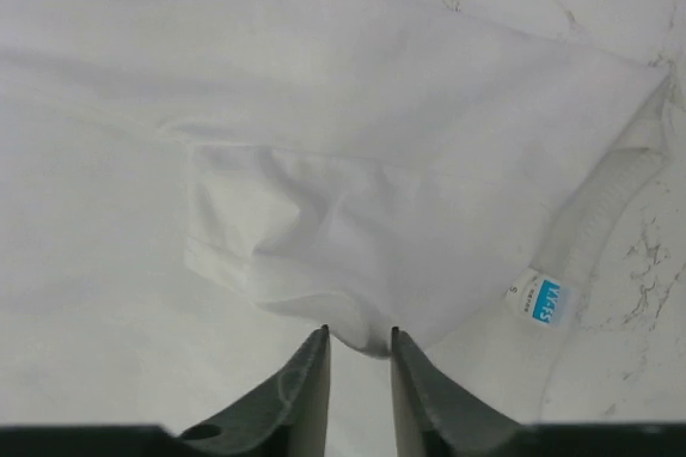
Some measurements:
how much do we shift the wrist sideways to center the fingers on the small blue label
right 9.6 cm
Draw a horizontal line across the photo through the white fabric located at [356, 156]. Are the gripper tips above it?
no
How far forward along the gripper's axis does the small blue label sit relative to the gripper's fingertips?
6.4 cm
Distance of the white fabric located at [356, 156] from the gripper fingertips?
12.3 cm
